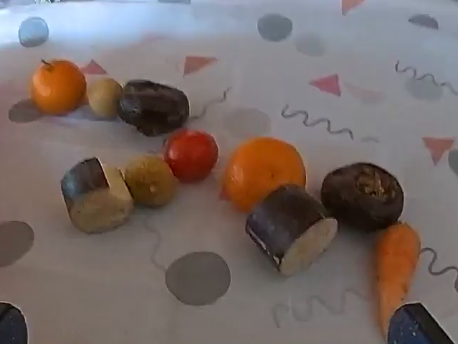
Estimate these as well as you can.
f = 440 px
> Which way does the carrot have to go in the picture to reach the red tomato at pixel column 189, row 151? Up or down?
Up
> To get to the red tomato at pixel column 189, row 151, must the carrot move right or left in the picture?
Left
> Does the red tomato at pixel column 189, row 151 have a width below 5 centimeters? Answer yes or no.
Yes
